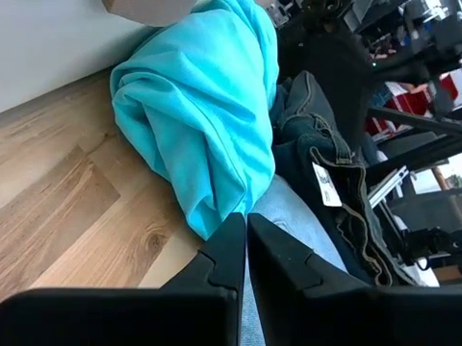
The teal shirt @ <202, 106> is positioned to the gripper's left.
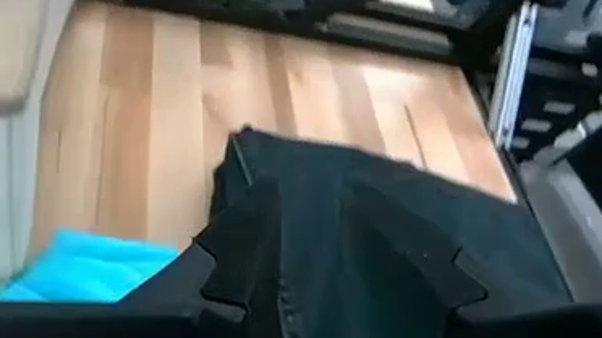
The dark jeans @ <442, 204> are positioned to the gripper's right.
